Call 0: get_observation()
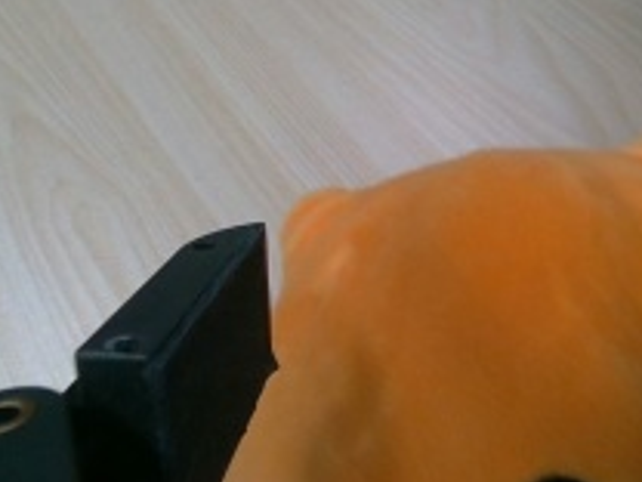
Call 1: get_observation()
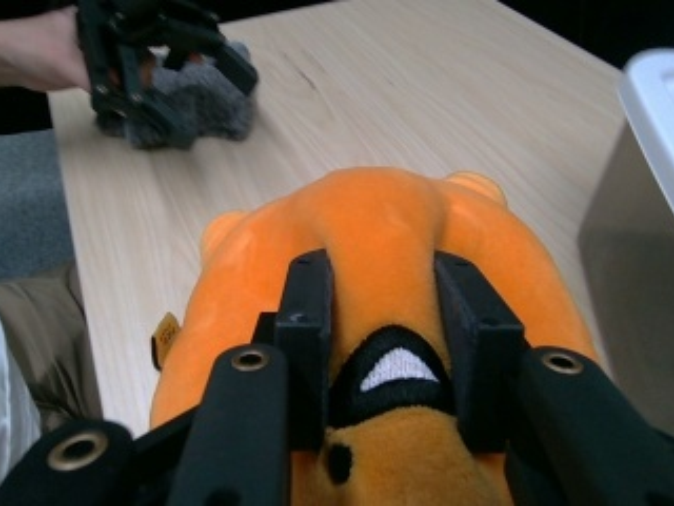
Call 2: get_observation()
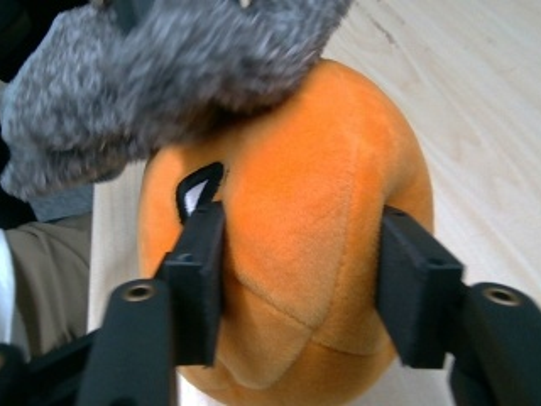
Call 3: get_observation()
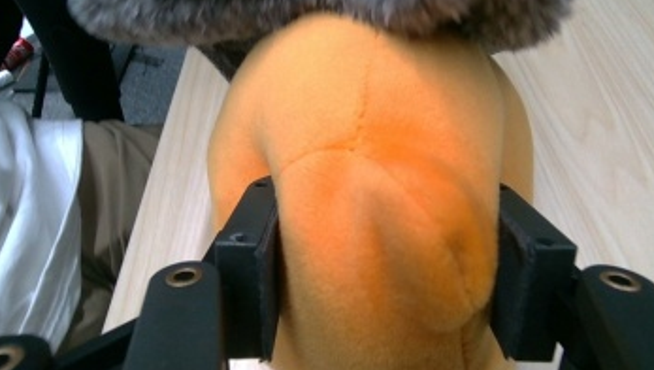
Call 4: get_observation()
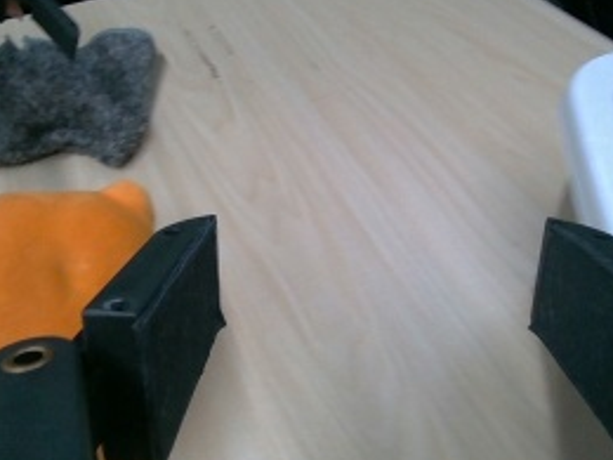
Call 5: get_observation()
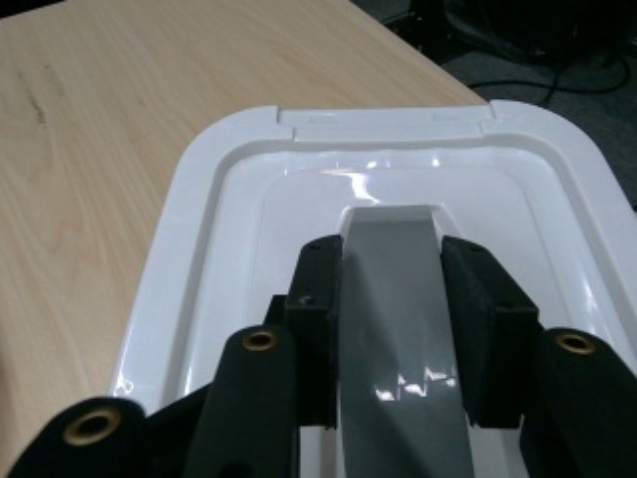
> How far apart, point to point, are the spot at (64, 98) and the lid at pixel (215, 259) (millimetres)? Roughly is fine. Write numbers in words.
three hundred forty-seven millimetres
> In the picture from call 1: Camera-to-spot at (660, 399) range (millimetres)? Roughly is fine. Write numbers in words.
two hundred thirty-seven millimetres
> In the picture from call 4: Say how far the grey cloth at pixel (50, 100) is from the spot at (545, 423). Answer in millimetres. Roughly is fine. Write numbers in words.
three hundred seventy-two millimetres
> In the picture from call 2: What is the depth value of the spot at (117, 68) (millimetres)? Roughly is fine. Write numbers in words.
one hundred eight millimetres
